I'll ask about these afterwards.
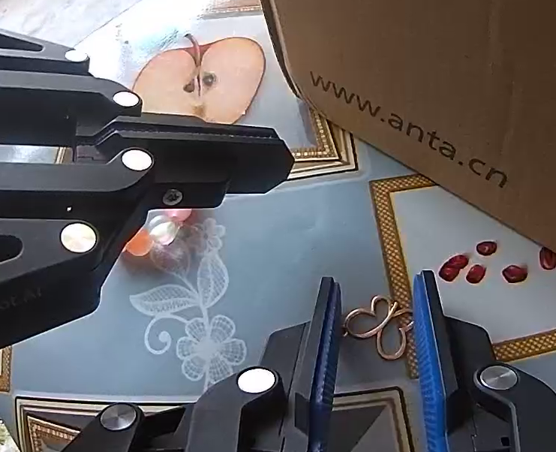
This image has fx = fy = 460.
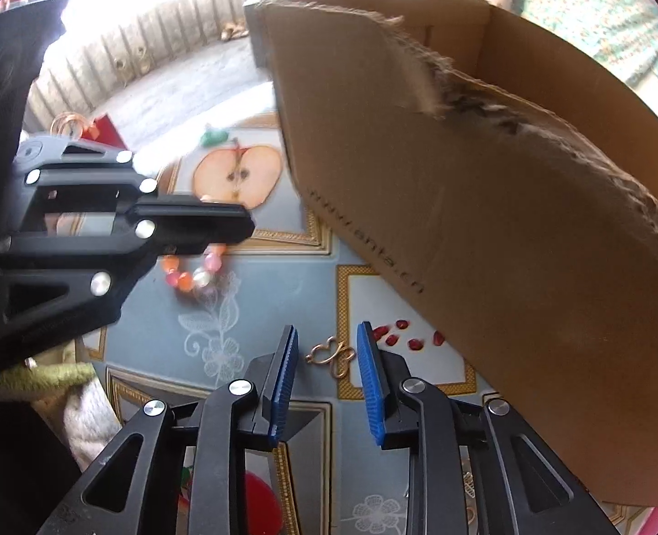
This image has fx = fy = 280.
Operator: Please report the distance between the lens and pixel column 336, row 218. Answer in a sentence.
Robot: The scene depth at pixel column 336, row 218 is 0.168 metres.
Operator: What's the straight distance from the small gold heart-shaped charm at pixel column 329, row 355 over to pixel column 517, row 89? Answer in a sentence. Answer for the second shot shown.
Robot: Taking depth into account, the small gold heart-shaped charm at pixel column 329, row 355 and pixel column 517, row 89 are 0.286 metres apart.
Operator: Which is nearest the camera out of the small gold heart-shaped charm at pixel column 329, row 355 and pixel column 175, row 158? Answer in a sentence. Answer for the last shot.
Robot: Comparing the small gold heart-shaped charm at pixel column 329, row 355 and pixel column 175, row 158, the smaller distance from the camera belongs to the small gold heart-shaped charm at pixel column 329, row 355.
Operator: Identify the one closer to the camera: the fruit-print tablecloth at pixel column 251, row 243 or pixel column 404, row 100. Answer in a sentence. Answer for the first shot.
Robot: Between the fruit-print tablecloth at pixel column 251, row 243 and pixel column 404, row 100, the one more in the foreground is pixel column 404, row 100.
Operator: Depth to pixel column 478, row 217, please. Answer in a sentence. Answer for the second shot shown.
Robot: Pixel column 478, row 217 lies at roughly 0.082 metres from the camera.
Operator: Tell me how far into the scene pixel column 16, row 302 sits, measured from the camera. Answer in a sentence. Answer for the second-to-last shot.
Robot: Looking through the camera, pixel column 16, row 302 is about 0.085 metres away.
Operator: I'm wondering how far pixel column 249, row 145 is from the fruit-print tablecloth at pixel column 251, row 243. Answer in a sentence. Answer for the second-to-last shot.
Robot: A string stretched from the fruit-print tablecloth at pixel column 251, row 243 to pixel column 249, row 145 would measure 0.043 metres.
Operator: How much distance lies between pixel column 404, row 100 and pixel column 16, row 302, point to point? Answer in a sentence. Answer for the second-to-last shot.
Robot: Pixel column 404, row 100 and pixel column 16, row 302 are 0.131 metres apart.
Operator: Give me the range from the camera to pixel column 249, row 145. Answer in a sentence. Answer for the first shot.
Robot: Pixel column 249, row 145 has a depth from the camera of 0.150 metres.
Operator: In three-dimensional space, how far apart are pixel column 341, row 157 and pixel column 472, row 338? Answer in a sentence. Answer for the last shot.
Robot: The distance separating pixel column 341, row 157 and pixel column 472, row 338 is roughly 0.112 metres.
